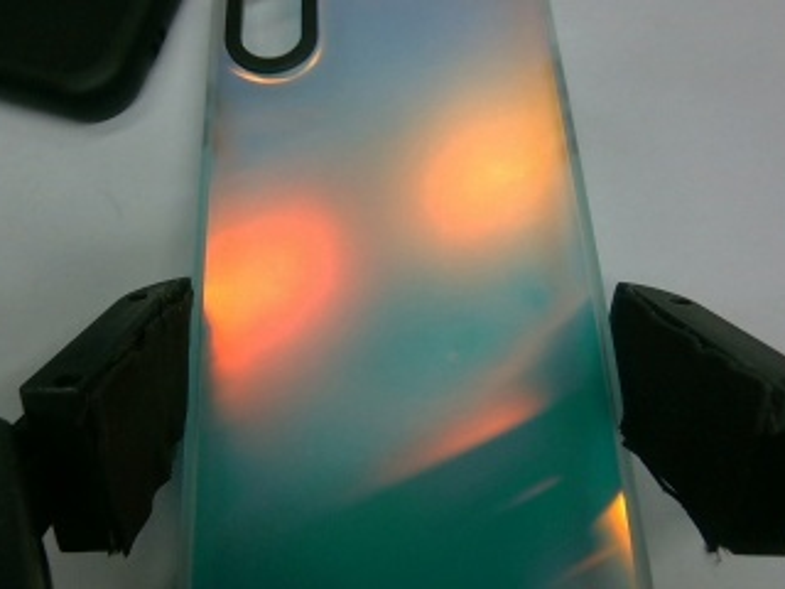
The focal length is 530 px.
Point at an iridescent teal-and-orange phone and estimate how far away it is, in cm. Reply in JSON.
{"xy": [396, 305], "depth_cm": 9.3}
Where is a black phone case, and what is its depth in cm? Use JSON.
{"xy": [15, 50], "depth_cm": 11.0}
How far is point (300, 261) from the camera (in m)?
0.095
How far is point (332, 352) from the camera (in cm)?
9.1
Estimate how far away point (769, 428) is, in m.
0.060
